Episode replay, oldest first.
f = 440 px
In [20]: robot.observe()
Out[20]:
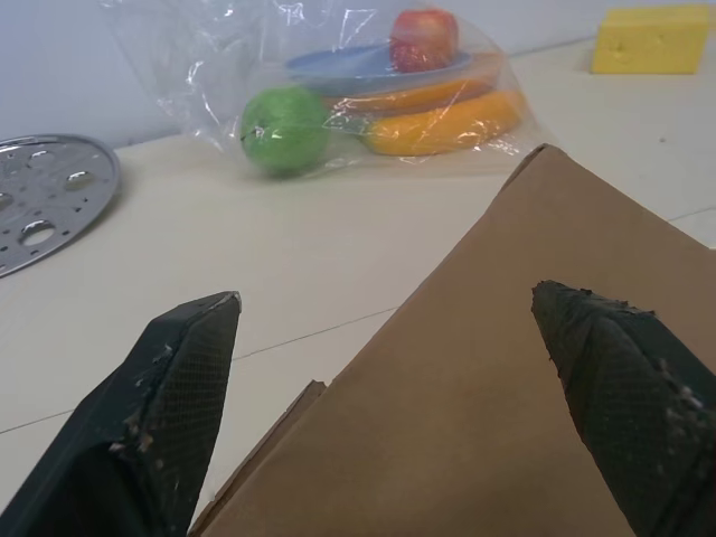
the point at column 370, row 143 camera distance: 396 millimeters.
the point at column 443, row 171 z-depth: 386 millimeters.
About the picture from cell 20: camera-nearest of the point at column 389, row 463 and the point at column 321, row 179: The point at column 389, row 463.
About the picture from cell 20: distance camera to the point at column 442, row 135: 394 millimeters.
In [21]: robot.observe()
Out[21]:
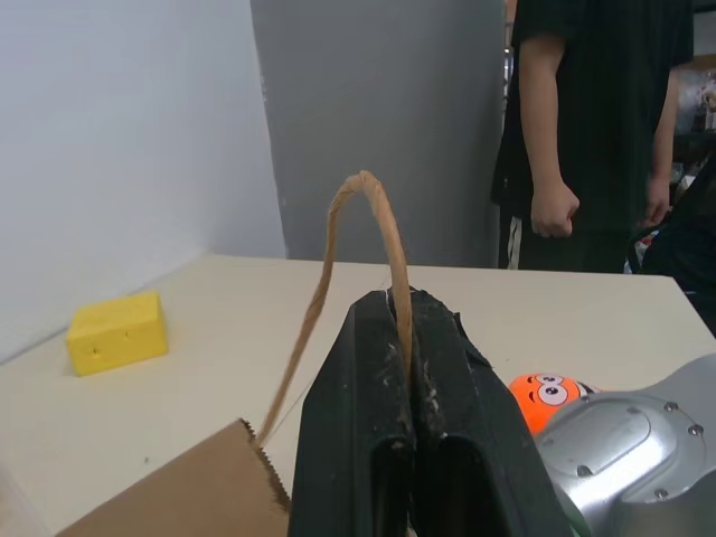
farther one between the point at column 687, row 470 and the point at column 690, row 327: The point at column 690, row 327.
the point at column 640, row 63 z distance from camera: 835 millimeters.
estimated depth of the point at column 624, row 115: 848 millimeters.
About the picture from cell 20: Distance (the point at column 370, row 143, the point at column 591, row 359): 344 millimeters.
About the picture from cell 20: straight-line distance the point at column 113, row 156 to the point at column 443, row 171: 307 millimeters.
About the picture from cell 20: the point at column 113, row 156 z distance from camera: 412 millimeters.
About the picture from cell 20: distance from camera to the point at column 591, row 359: 79 millimeters.
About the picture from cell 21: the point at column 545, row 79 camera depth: 828 millimeters.
